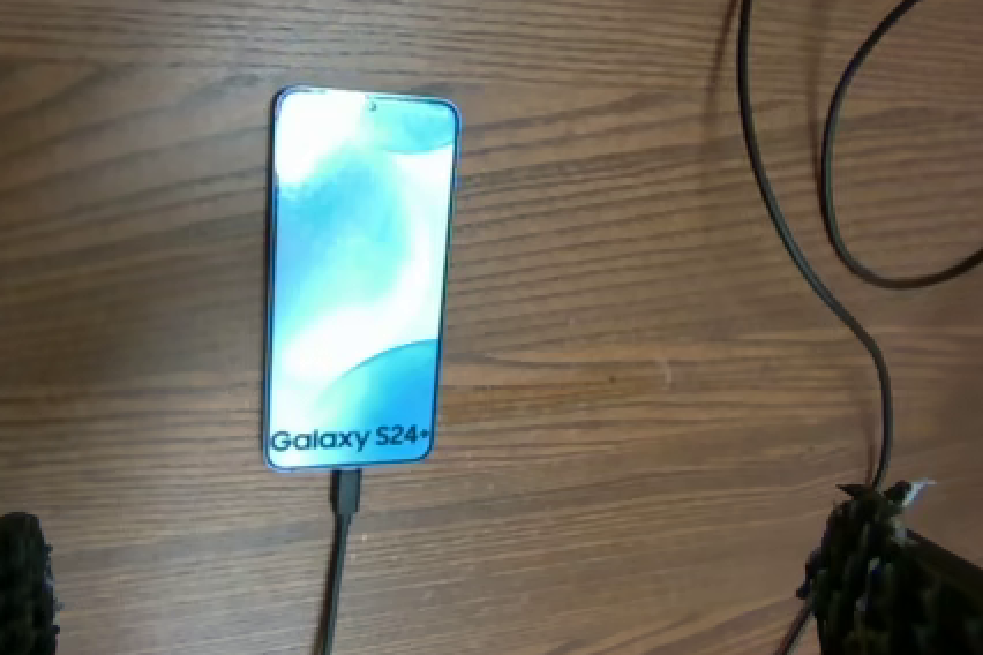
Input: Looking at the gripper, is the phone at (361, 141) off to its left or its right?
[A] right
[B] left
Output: [B] left
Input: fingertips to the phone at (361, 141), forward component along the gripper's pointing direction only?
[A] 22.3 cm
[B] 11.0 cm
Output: [A] 22.3 cm
